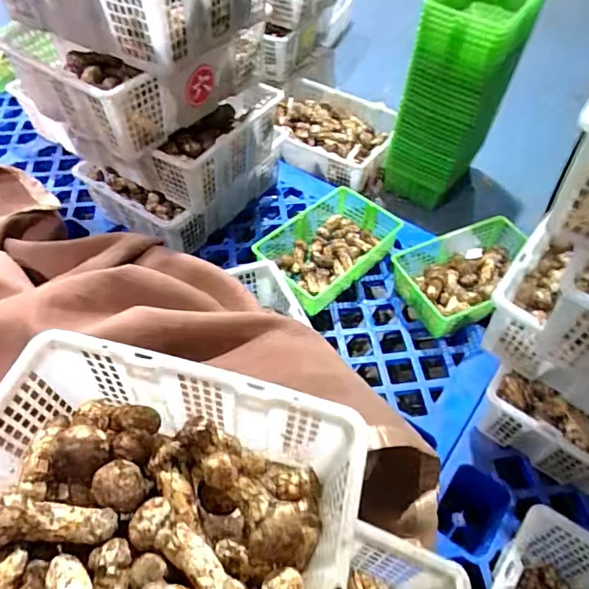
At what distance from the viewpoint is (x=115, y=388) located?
21.20 inches

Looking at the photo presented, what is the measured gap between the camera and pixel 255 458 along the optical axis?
1.779 feet

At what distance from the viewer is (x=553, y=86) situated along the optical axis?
1.43m

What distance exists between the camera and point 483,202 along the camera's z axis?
159.1cm

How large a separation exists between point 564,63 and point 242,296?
3.931 ft

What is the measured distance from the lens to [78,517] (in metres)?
0.44

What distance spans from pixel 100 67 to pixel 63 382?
0.76 meters

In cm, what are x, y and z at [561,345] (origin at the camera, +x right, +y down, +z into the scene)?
(36.7, 7.1, 65.5)

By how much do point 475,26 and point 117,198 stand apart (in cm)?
95.0

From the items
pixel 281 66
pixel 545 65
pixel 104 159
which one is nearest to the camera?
pixel 104 159

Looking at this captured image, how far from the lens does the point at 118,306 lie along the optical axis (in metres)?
0.78

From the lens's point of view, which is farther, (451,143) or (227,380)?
(451,143)

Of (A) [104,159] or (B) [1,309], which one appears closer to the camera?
(B) [1,309]

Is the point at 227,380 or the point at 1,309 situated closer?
the point at 227,380

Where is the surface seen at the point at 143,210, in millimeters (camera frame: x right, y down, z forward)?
(-347, -192, 1093)

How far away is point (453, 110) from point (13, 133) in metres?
1.35

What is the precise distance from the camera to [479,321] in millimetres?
1084

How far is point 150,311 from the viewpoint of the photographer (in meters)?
0.78

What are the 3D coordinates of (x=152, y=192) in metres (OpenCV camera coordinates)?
(-0.348, -0.250, 1.168)

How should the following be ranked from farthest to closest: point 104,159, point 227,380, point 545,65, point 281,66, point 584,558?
point 281,66 → point 545,65 → point 104,159 → point 584,558 → point 227,380

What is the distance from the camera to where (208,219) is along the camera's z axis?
3.894 feet

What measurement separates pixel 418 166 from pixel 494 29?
42.6 cm

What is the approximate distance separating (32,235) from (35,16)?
0.43 metres
